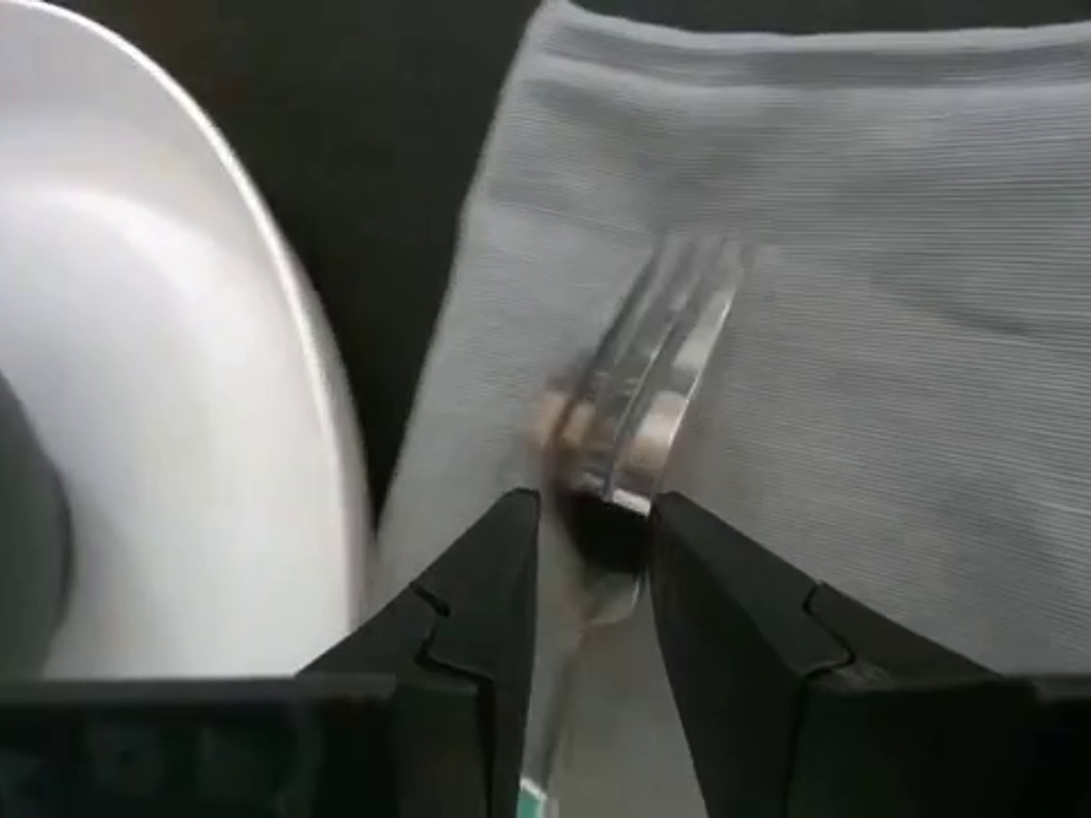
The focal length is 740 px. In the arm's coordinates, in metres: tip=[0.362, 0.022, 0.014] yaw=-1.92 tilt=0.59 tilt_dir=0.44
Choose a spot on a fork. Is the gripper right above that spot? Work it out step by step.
Fork: at (644, 389)
Where the gripper would land: (623, 529)
Offset right in the image ≈ 0.003 m
Offset up in the image ≈ 0.021 m
Image right, in the arm's axes = (cos(yaw), sin(yaw)) = (cos(-1.92), sin(-1.92)) = (-0.342, -0.940)
Image up, in the arm's axes = (-sin(yaw), cos(yaw)) = (0.940, -0.342)
Move = offset right × image right + offset up × image up = 0.003 × (-0.342, -0.940) + 0.021 × (0.940, -0.342) = (0.019, -0.010) m
Target = tip + move = (0.362, 0.022) + (0.019, -0.010) = (0.381, 0.012) m
Distance to move = √(0.019² + (-0.010)²) = 0.021 m
Lined up (within 0.02 m)? 0.021 ≥ 0.02, so no
